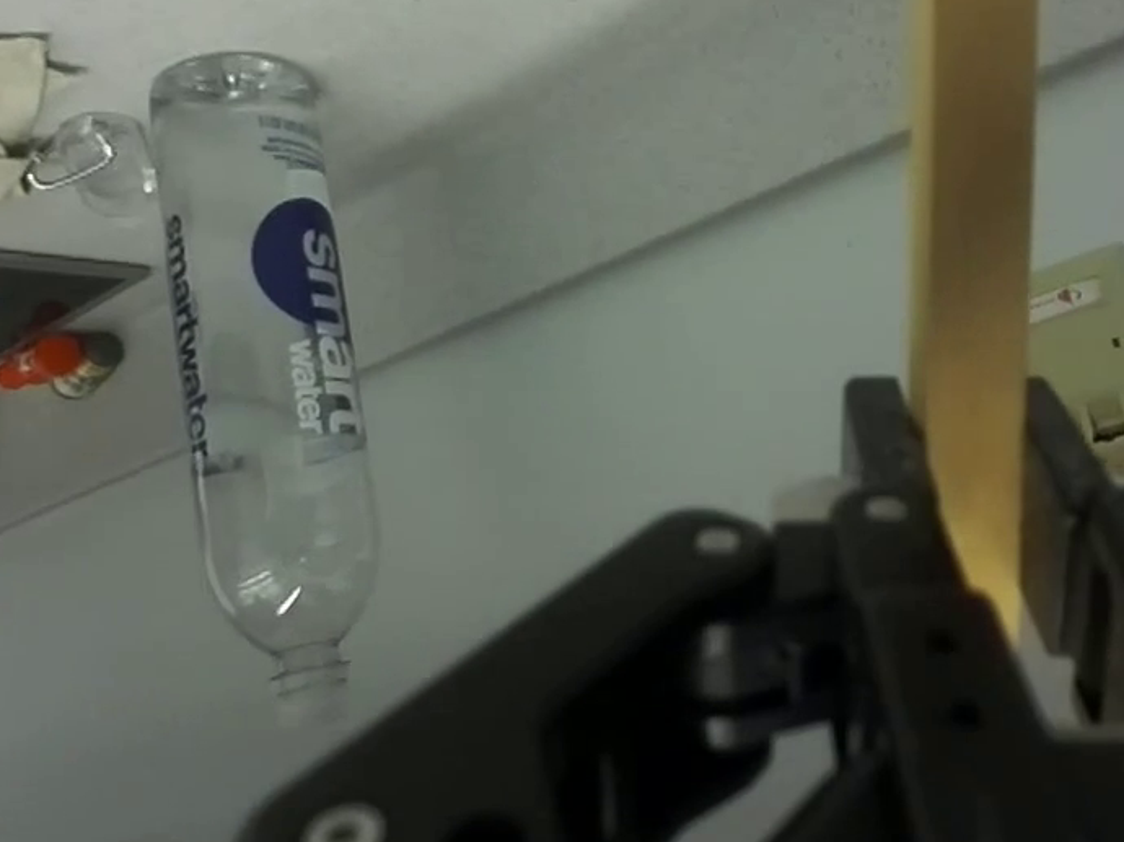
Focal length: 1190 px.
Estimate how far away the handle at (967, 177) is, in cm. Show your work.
True span ≈ 1.5 cm
Edges: (907, 176), (1033, 180)
Span in pixels = √((1033 - 907)² + (180 - 176)²) = 126 px
Depth = focal length · true span / span in pixels = 1190 · 1.5 / 126 = 14.2 cm
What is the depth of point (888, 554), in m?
0.119
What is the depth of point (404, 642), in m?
0.706
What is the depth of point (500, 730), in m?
0.094
